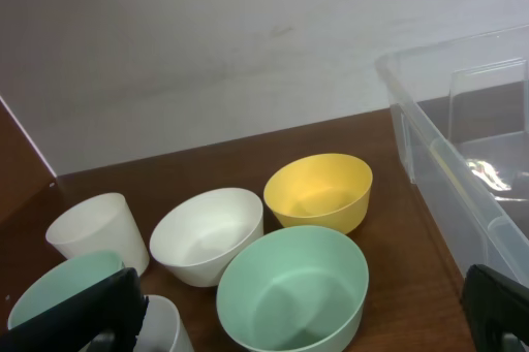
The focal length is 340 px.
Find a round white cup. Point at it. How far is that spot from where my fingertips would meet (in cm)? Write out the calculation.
Where the fingertips would meet: at (303, 285), depth ≈ 9.5 cm
Round white cup: at (210, 227), depth ≈ 39.3 cm
Forward = object depth - fingertip depth = 39.3 - 9.5 = 29.8 cm
Right of the fingertips ≈ -11.3 cm
Down from the fingertips ≈ 3.8 cm
Distance = sqrt(forward^2 + right^2 + down^2) = sqrt(29.8^2 + (-11.3)^2 + 3.8^2) = 32.1 cm
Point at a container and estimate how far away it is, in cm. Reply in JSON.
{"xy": [514, 109], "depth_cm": 43.9}
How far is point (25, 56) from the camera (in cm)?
57.4
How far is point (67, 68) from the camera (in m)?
0.582
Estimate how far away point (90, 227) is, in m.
0.358
